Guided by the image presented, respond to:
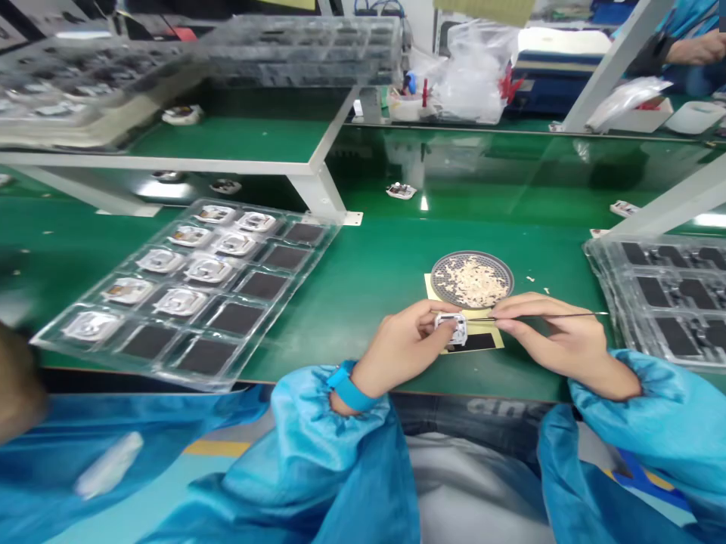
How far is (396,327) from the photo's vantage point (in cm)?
24.3

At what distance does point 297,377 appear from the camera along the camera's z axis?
27.6cm

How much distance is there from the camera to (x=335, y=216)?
1.241 ft

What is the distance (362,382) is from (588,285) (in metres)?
0.352

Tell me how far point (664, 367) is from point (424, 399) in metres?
0.352

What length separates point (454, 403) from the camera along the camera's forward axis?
40.0cm

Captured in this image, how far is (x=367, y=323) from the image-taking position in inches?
12.64

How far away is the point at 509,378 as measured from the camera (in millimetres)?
252

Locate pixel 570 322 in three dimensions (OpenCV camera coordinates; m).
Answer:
(0.175, 0.058, 0.166)

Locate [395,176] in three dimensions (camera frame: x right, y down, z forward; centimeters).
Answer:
(11.0, -41.6, 76.2)

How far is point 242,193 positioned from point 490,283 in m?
0.773

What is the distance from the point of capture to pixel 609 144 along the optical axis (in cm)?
46.7

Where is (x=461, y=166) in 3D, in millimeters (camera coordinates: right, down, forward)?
(315, -449, 694)

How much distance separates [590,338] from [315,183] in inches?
14.58

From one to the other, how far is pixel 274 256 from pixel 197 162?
0.161 meters

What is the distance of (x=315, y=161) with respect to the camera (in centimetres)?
30.3

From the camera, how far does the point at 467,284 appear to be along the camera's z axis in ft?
1.010
